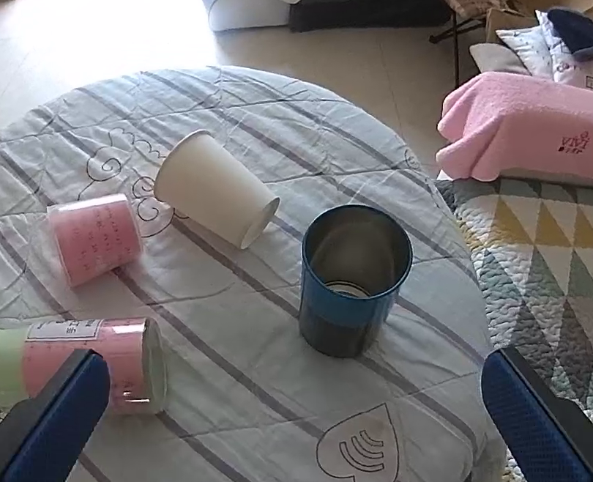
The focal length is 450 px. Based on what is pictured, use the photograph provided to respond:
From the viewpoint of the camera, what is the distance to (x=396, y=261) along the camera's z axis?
278 millimetres

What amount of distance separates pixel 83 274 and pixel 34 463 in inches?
10.89

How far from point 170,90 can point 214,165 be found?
186mm

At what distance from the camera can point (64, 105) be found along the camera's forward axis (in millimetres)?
461

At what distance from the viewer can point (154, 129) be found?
44.7cm

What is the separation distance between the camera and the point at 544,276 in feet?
2.564

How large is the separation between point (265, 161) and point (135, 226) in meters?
0.151

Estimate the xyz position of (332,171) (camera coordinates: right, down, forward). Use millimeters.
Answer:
(34, -68, 433)

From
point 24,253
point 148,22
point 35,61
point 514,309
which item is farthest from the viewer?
point 148,22

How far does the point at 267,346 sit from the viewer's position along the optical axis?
33.7cm

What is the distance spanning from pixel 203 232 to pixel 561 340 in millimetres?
690

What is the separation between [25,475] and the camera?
2.67 inches

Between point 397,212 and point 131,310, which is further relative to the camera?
point 397,212

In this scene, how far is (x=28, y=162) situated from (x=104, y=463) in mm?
314

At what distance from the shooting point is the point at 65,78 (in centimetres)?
154.7

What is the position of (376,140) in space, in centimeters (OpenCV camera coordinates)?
(8.4, -10.5, 45.8)

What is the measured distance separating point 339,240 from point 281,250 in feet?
0.314

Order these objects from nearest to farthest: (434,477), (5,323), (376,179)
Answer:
(434,477) → (5,323) → (376,179)

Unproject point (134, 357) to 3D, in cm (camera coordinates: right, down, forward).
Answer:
(-10.0, 7.2, 26.1)

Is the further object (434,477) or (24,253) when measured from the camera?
(24,253)

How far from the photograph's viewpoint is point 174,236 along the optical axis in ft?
1.258

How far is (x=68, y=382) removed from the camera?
0.093 meters

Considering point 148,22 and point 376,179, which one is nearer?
point 376,179
